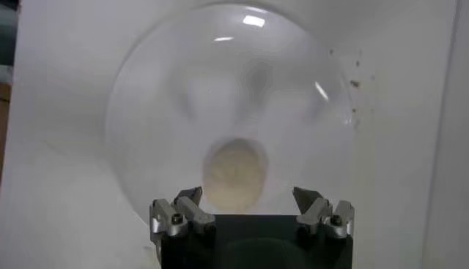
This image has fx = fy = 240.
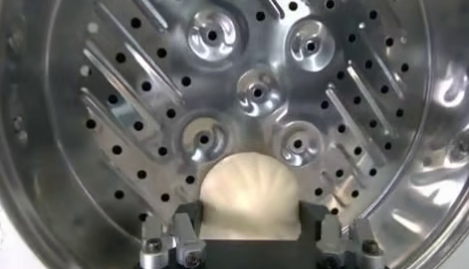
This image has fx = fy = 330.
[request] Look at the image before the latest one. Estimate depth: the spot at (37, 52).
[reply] Approx. 11.6in
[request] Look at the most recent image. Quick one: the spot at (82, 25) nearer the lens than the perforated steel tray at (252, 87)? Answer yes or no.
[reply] Yes
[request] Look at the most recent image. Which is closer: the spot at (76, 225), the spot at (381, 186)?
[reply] The spot at (76, 225)
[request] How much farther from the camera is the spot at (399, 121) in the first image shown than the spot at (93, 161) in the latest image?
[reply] 5.7in
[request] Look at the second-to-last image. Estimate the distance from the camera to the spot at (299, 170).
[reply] Approx. 13.4in
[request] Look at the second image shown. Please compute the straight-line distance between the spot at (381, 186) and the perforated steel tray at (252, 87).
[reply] Approx. 5.4in
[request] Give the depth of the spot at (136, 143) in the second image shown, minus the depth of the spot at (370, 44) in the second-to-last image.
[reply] -4.9in
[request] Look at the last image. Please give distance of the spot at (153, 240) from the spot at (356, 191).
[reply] Approx. 7.0in
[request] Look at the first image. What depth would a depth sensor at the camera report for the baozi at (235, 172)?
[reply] Approx. 12.8in
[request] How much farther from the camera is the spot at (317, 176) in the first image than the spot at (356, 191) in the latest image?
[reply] 3.0in
